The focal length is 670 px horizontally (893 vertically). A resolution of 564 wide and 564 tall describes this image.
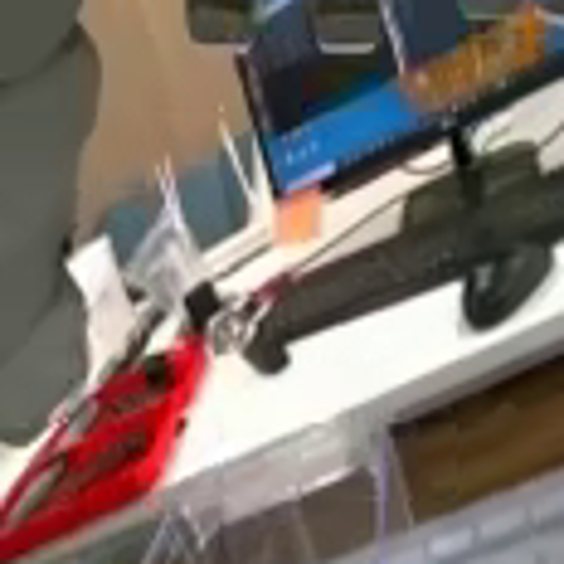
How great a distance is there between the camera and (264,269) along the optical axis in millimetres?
1183

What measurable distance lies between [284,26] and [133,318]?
572mm

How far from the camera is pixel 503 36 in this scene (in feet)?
2.844

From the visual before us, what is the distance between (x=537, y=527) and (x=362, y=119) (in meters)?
0.709

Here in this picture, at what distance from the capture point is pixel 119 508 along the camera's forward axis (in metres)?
0.676

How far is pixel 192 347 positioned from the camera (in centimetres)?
88.7

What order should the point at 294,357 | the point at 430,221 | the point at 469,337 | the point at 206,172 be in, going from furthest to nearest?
the point at 206,172 → the point at 430,221 → the point at 294,357 → the point at 469,337

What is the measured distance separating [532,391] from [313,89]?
39.97 inches

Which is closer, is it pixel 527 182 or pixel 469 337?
pixel 469 337

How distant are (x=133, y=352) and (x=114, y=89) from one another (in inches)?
66.29

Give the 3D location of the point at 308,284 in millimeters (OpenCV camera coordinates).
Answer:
(37, 2, 917)

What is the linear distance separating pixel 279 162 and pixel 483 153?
0.312 m

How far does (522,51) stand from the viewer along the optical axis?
861 mm

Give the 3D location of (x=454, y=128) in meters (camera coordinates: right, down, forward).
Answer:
(0.238, -0.159, 0.907)

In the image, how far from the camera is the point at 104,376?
3.852 feet

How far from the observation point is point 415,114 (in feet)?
3.026

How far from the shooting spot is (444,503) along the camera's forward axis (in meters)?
1.834

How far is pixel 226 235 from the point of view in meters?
2.777

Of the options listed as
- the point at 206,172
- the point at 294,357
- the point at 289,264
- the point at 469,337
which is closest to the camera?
the point at 469,337

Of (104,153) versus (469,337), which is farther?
(104,153)

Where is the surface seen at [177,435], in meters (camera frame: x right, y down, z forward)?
(-0.115, 0.128, 0.746)

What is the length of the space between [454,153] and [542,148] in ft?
0.406

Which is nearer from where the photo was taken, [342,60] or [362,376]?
[362,376]
